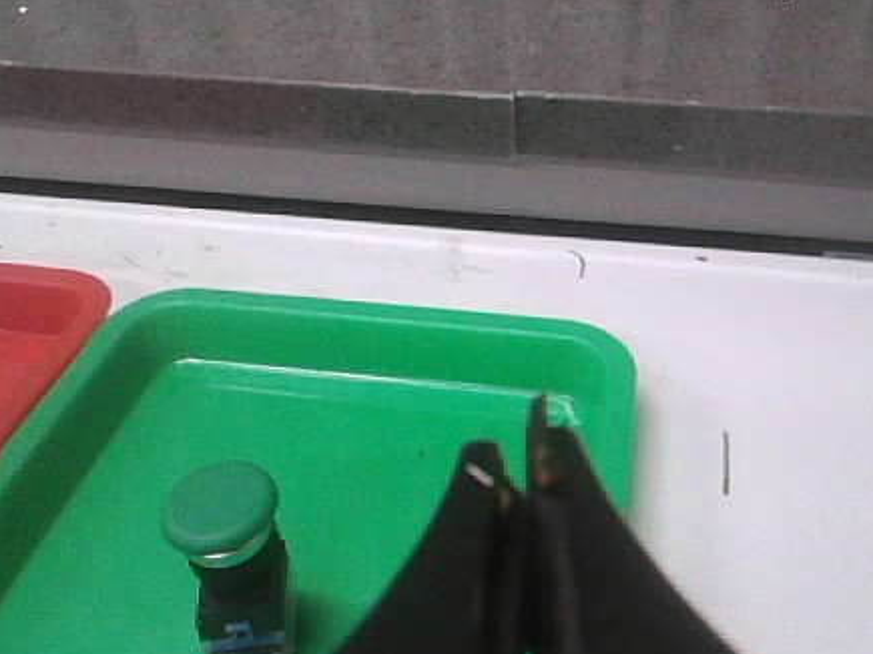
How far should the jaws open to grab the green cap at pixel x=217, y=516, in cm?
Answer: Approximately 3.5 cm
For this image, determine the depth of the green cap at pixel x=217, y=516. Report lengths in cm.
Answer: Approximately 32.4 cm
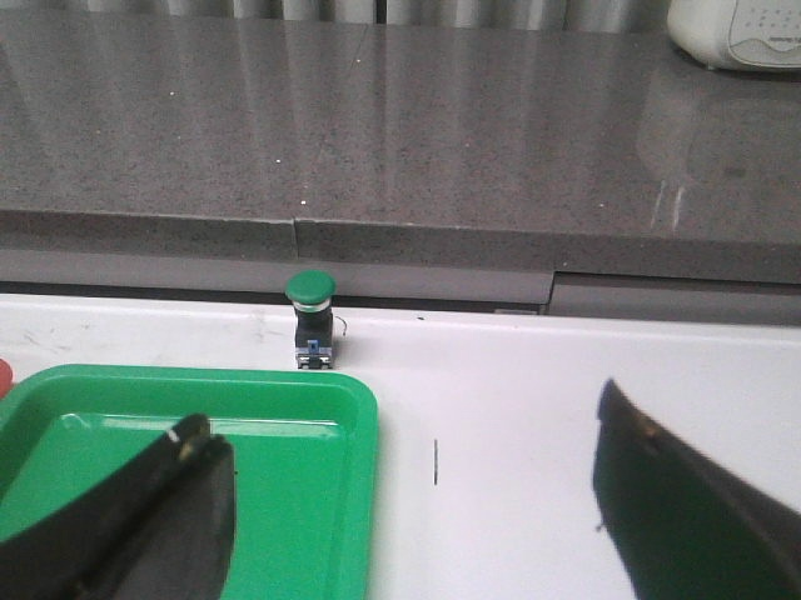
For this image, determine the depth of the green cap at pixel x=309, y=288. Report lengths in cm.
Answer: Approximately 47.7 cm
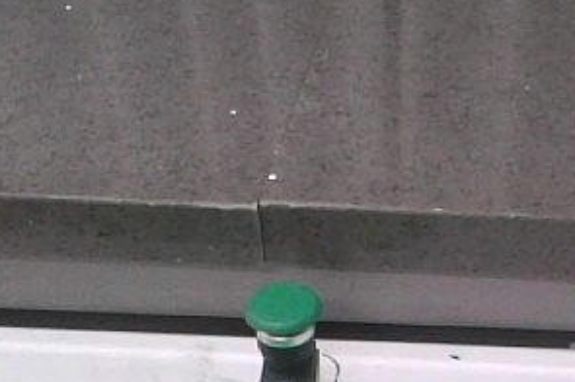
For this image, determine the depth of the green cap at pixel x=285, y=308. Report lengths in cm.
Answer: Approximately 47.8 cm
